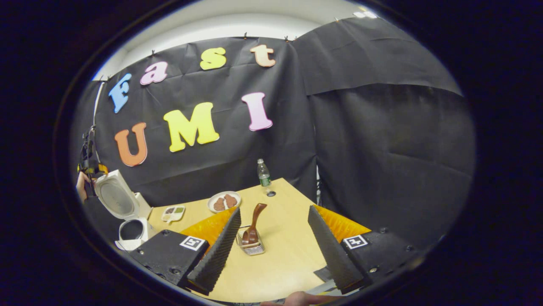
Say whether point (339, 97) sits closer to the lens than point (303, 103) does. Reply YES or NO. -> YES.
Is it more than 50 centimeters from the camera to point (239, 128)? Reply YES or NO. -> YES.
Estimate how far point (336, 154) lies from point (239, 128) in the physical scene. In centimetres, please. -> Approximately 71.1 centimeters.
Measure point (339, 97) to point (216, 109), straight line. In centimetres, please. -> Approximately 83.3 centimeters.
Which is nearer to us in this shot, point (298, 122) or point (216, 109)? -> Point (216, 109).
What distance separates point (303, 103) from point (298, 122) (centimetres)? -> Approximately 19.7 centimeters.
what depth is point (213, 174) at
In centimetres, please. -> Approximately 84.9 centimeters.
